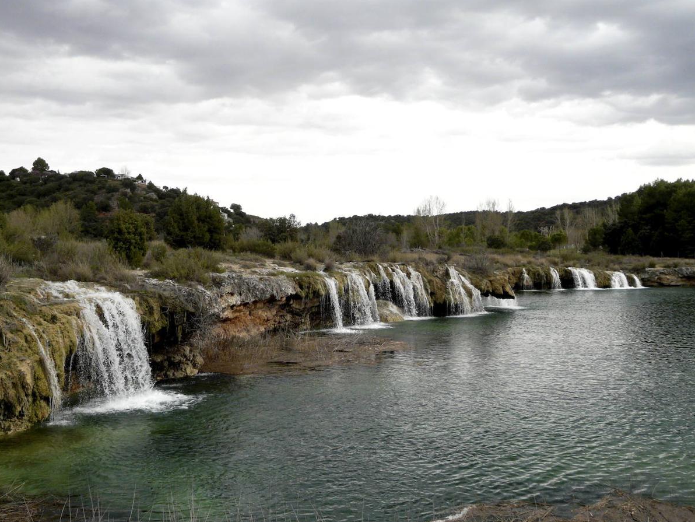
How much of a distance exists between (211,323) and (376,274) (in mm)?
12553

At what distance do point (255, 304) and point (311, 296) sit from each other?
10.3 feet

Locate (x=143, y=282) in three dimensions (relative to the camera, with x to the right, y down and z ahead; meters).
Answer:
(-6.65, 0.71, 17.33)

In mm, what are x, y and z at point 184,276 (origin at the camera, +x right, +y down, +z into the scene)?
(-5885, 550, 19224)

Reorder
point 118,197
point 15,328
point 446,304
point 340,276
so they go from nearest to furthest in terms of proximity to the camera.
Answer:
point 15,328, point 340,276, point 446,304, point 118,197

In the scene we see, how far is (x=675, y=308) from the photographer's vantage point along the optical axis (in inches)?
1299

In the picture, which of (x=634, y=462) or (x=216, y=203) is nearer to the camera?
(x=634, y=462)

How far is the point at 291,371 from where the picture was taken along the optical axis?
16323 mm

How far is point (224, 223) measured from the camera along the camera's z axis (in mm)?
32645

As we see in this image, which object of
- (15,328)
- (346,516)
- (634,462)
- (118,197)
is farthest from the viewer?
(118,197)

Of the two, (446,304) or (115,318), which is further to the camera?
(446,304)

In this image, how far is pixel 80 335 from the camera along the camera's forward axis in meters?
13.1

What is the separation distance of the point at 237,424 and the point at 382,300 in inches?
721

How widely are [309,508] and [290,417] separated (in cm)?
413

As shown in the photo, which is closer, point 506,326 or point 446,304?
point 506,326

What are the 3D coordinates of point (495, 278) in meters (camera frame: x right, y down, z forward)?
(10.00, 1.19, 36.05)

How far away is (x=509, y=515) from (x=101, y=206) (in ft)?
167

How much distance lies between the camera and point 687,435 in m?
10.6

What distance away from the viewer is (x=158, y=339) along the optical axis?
16.4m

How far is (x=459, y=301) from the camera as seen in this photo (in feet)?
105

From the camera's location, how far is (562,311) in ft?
106

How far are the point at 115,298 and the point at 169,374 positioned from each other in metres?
2.79

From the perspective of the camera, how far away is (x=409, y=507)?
7.87 m
